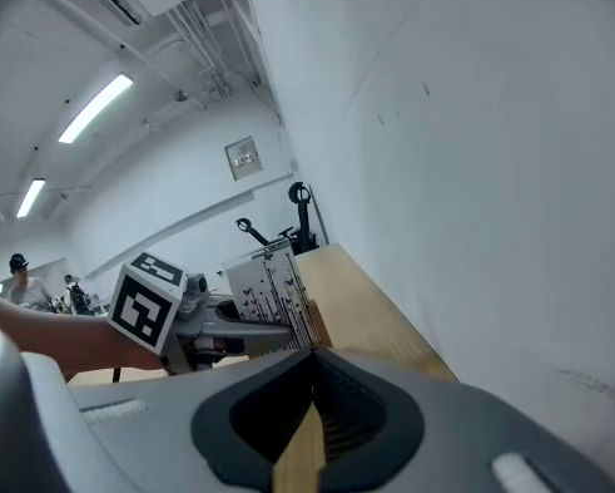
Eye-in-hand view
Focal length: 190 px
distance camera point x=160, y=201
Give it in cm. Digits only. 270.7
Estimate how far from the lens the stand @ x=269, y=297 is. Give it in cm. Digits only. 20.3
Is point x=440, y=255 nearer to the camera than point x=234, y=346, or the other way round? point x=440, y=255
Work out how far point x=412, y=343 is from the camera's viewpoint. Give it in cm. Digits only. 22.2
What's the distance from my viewpoint to point x=216, y=148, in cm? Digits only. 256.2
distance camera point x=182, y=354
Give it in cm. Digits only. 15.0
Under 21 centimeters from the camera, point x=417, y=178? Reply YES or NO. YES
